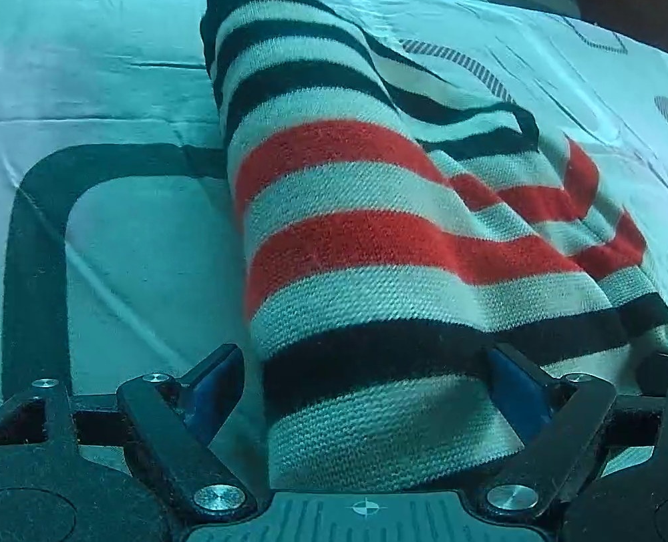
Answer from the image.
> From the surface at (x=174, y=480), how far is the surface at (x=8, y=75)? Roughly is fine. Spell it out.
twenty-six centimetres
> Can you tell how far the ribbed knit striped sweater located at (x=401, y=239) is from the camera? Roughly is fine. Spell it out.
fourteen centimetres
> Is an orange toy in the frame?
nope
